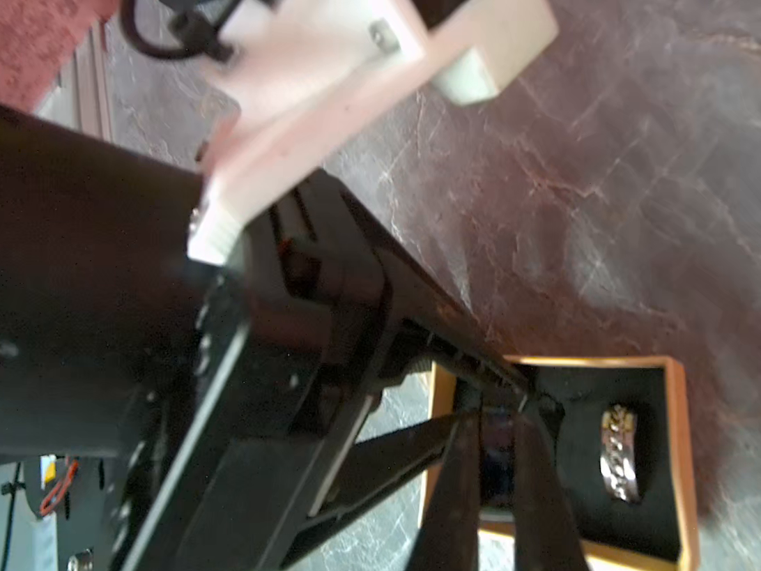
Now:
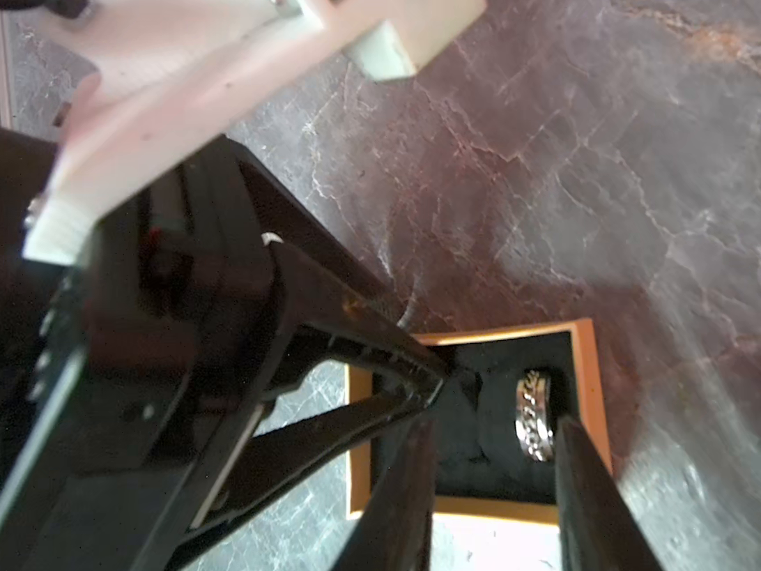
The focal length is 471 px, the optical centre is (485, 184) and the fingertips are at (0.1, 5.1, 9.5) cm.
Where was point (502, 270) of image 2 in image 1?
[588, 306]
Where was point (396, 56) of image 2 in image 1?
[481, 79]
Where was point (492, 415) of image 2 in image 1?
[573, 445]
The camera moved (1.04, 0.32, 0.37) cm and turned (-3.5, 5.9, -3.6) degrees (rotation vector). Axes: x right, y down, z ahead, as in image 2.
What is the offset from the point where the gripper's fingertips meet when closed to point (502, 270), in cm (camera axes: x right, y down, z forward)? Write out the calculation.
Same point in image 1: (588, 306)
Lens distortion: small
Corrected for the turn = (588, 306) rotated by (3.5, -5.9, 3.6) degrees = (530, 279)
Disparity in x = 530 − 502 = 28 px
Pixels from centre = 530 − 485 = 45 px
Depth = (focal length × move right − pixels from centre × move ahead) ÷ disparity = (471 × 1.04 − 45 × 0.37) ÷ 28 = (489.84 − 16.65) ÷ 28 = 473.19 ÷ 28 = 16.9 cm
Right of the camera ≈ 0.6 cm
Down from the camera ≈ 2.9 cm
From the fingertips = (right, down, depth) − fingertips = (0.6, 2.9, 16.9) − (0.1, 5.1, 9.5) = (0.5, -2.2, 7.4) cm
If I closed now, would that point be between the fingertips? no
